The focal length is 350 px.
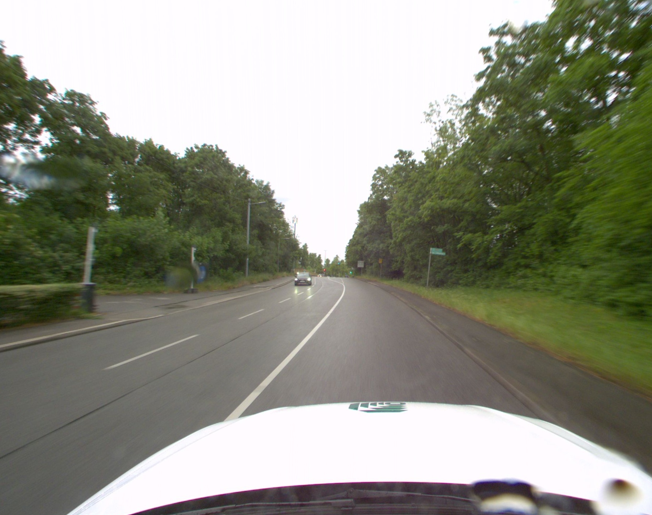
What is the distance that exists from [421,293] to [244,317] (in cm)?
1080

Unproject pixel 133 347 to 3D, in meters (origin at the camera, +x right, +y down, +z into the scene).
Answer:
(-3.91, 1.86, 7.81)

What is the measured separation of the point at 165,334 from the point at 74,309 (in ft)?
15.0

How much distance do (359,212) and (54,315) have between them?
2577 inches

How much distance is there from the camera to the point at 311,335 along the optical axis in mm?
8555

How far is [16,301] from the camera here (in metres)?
9.61

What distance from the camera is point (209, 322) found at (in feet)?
37.4

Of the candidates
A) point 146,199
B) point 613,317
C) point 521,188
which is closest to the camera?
point 613,317

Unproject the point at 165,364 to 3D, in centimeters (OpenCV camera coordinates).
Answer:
(-260, 176, 618)

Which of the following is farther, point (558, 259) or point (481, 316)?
point (558, 259)

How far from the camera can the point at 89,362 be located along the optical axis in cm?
663

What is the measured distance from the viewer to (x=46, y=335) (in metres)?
9.11

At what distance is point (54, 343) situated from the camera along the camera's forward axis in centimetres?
858

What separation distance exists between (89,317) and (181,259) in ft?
51.7

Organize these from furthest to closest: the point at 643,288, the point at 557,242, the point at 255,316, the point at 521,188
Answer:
the point at 521,188 → the point at 557,242 → the point at 255,316 → the point at 643,288

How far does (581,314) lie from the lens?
337 inches

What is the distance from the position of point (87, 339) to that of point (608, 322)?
12295 mm

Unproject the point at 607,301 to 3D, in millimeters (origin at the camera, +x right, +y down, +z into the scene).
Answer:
(7385, 1132, 8191)

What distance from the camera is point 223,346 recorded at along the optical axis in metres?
7.56

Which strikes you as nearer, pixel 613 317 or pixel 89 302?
pixel 613 317

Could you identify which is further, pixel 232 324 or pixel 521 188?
pixel 521 188

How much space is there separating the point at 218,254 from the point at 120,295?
32.9 ft

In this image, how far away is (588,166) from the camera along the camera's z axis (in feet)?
20.8
